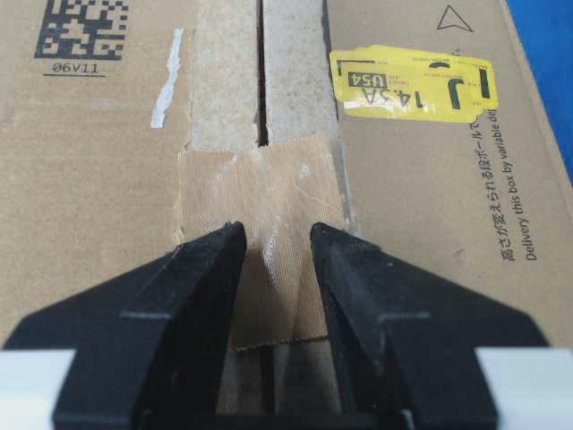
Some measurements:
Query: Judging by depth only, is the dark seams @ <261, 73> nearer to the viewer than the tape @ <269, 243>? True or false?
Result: false
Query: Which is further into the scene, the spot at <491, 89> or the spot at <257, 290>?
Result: the spot at <491, 89>
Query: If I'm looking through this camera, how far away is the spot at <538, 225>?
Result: 19 cm
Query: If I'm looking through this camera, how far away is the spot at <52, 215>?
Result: 17 cm
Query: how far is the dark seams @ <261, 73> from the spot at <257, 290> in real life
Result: 8 cm
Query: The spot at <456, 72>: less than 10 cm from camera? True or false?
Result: false
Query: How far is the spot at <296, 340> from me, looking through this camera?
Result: 17 cm
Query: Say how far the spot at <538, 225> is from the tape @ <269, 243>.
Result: 9 cm
